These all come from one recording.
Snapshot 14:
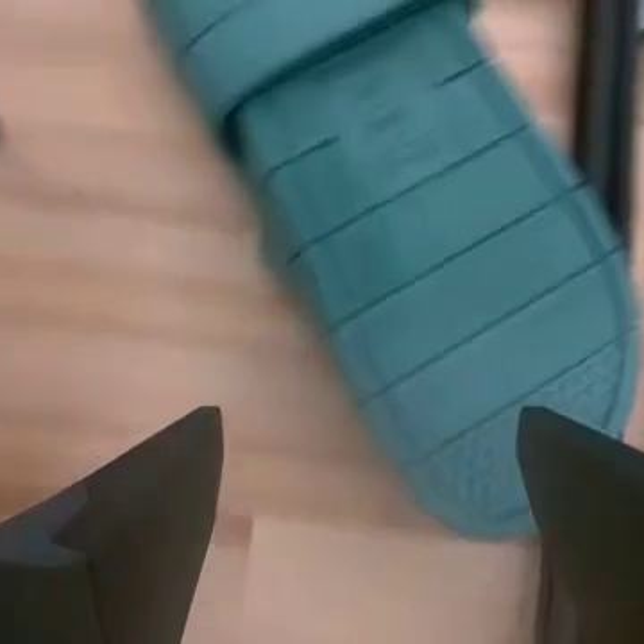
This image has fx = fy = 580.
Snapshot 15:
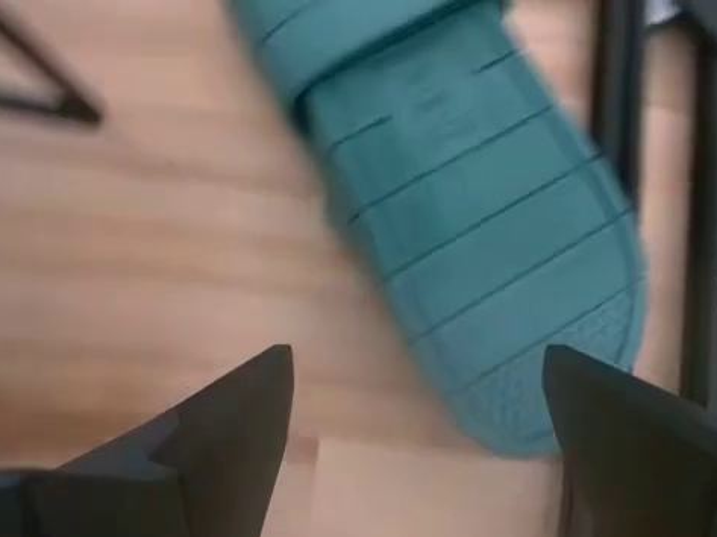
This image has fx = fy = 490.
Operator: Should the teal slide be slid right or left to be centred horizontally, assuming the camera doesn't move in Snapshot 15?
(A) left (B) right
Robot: (A)
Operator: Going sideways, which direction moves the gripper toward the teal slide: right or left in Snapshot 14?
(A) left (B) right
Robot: (B)
